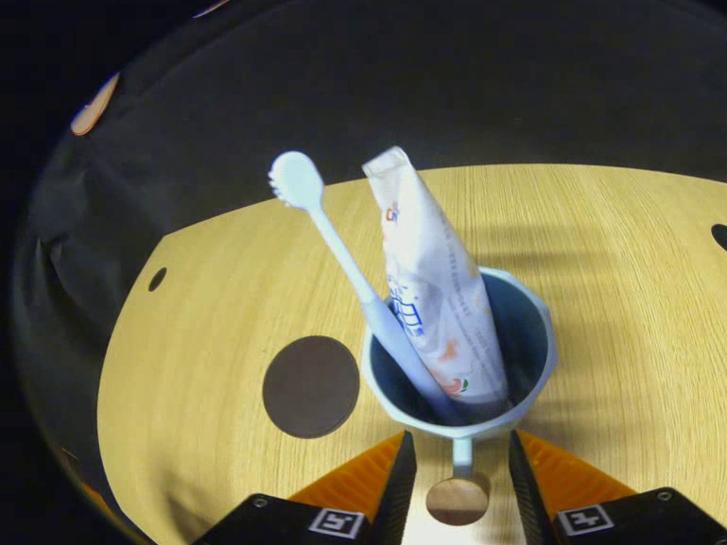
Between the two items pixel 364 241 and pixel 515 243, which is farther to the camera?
pixel 364 241

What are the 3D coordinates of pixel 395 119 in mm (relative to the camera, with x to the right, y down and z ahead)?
(22, -195, 303)

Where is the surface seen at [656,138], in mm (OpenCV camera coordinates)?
(314, -204, 198)

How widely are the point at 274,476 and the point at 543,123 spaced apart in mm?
470

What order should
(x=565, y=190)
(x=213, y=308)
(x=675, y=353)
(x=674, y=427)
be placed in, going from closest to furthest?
(x=674, y=427)
(x=675, y=353)
(x=565, y=190)
(x=213, y=308)

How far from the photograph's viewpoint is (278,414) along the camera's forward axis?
231 millimetres

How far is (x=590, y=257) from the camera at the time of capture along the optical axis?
21.8 cm

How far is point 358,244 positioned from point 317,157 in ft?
0.53

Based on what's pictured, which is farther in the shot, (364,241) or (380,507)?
(364,241)

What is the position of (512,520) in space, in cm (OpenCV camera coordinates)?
(7.8, 17.8, 11.2)

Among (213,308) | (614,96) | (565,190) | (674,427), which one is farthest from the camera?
(213,308)

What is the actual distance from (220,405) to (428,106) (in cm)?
40.4

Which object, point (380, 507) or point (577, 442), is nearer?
point (380, 507)

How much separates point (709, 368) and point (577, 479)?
199 millimetres

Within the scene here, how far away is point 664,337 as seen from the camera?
0.14 m

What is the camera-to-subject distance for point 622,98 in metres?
0.18

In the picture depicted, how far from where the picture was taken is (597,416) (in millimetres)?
138

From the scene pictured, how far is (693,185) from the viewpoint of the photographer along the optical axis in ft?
0.70

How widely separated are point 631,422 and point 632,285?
13.6 cm

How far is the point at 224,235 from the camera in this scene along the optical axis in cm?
46.5

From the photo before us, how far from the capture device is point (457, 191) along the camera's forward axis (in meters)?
0.33

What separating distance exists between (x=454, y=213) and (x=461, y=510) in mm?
300

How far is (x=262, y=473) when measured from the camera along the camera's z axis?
20.1 centimetres
